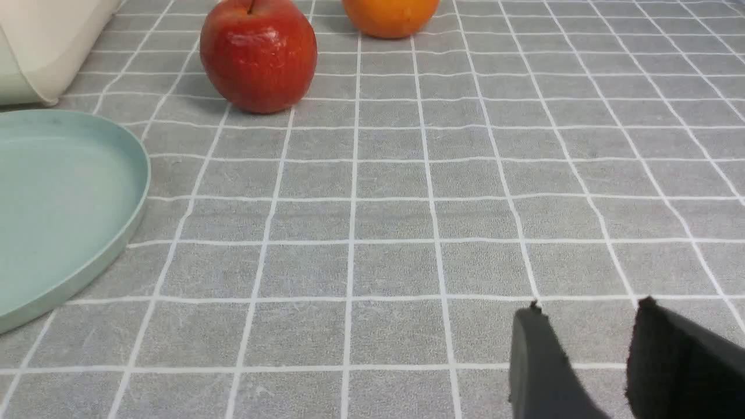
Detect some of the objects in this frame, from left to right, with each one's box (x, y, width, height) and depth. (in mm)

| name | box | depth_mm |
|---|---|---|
| light green plate | [0, 109, 151, 224] | 324 |
| white plastic container | [0, 0, 120, 105] | 355 |
| red apple | [200, 0, 118, 113] | 350 |

